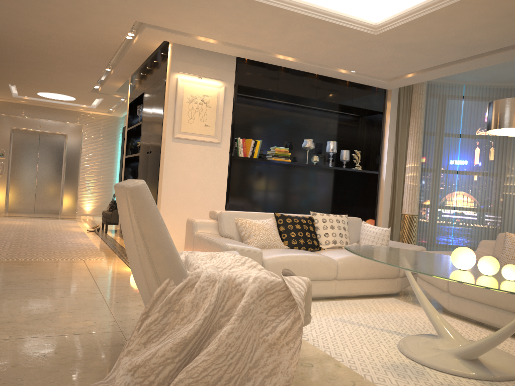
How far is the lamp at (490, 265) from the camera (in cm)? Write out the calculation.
Edges: (477, 265), (499, 265)
True size ≈ 13.2 cm
Size in the image = 499 − 477 = 22 px
Focal length ≈ 450 px
Distance = focal length × true size / size in the image = 450 × 13.2 / 22 = 270.0 cm
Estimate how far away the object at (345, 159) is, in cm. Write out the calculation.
Edges: (345, 149), (344, 167)
True size ≈ 28.0 cm
Size in the image = √((345 − 344)² + (167 − 149)²) = 18 px
Distance = focal length × true size / size in the image = 450 × 28.0 / 18 = 700.0 cm
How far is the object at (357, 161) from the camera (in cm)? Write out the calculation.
Edges: (356, 150), (357, 169)
True size ≈ 29.8 cm
Size in the image = √((357 − 356)² + (169 − 150)²) = 19 px
Distance = focal length × true size / size in the image = 450 × 29.8 / 19 = 705.8 cm
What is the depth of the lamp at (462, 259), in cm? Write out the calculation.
Edges: (450, 258), (476, 258)
True size ≈ 15.9 cm
Size in the image = 476 − 450 = 26 px
Distance = focal length × true size / size in the image = 450 × 15.9 / 26 = 275.2 cm
